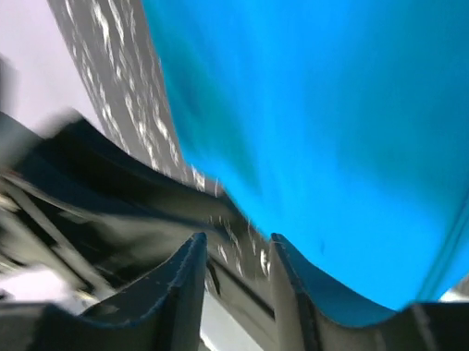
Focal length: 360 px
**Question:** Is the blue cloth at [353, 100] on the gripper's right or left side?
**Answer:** right

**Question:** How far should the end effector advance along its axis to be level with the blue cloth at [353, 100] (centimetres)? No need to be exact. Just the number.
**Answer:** 5

